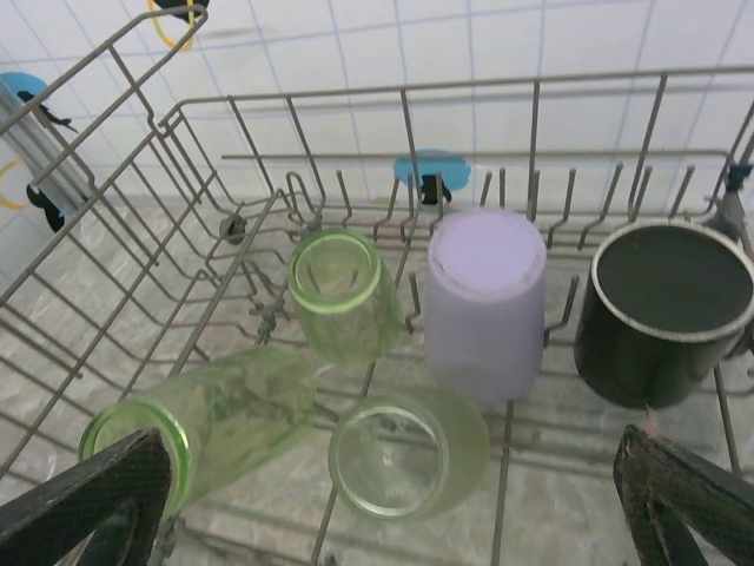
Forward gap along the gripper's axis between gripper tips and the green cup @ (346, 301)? 19.2 centimetres
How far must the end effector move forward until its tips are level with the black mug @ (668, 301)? 14.0 centimetres
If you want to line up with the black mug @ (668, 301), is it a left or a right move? right
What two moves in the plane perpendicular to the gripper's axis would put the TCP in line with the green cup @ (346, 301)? 2.7 centimetres left / 6.8 centimetres down
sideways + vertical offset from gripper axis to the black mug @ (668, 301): 14.4 centimetres right / 3.9 centimetres down
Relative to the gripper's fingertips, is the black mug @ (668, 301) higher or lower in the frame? higher
